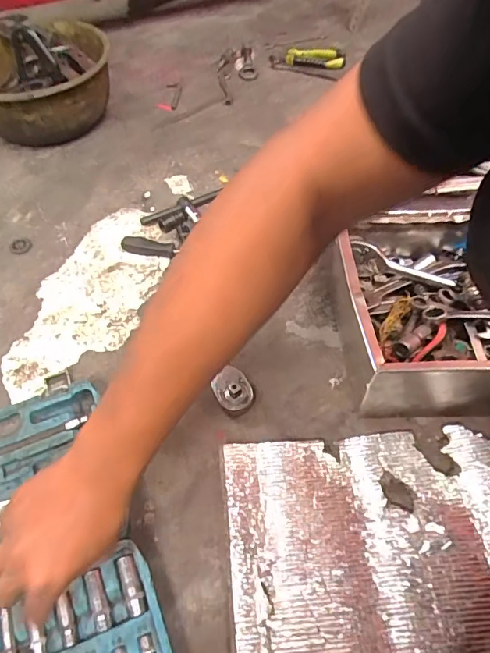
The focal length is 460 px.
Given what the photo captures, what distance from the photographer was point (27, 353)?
2.015ft

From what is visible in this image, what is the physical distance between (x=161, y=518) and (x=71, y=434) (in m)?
0.137

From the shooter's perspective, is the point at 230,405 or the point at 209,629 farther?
the point at 230,405

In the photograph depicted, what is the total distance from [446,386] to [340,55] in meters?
0.908

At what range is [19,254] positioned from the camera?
0.714 metres

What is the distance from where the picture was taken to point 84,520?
0.332 meters

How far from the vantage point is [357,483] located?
501mm

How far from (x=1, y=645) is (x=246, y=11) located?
145.1 centimetres

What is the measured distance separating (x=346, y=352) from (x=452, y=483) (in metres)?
0.192

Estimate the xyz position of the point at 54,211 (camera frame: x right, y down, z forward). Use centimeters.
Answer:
(-32.5, -19.6, 76.5)

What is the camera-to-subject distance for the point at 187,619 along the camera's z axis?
0.440 metres

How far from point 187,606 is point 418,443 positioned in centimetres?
30.1

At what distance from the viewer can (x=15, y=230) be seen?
2.429ft

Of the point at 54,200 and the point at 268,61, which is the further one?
the point at 268,61

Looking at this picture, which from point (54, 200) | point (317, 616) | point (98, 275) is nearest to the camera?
point (317, 616)

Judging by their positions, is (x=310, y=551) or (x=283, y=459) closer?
(x=310, y=551)

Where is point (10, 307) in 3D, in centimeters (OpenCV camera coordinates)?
(-34.5, -2.7, 65.9)

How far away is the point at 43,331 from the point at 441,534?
0.543 m

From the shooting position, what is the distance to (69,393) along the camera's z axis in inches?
21.51

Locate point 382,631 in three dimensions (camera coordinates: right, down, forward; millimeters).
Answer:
(124, 276, 427)

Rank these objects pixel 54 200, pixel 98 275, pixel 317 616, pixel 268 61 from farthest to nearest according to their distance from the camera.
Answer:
1. pixel 268 61
2. pixel 54 200
3. pixel 98 275
4. pixel 317 616

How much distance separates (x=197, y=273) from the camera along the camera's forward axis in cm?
28.6

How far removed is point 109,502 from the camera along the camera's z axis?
1.102 ft
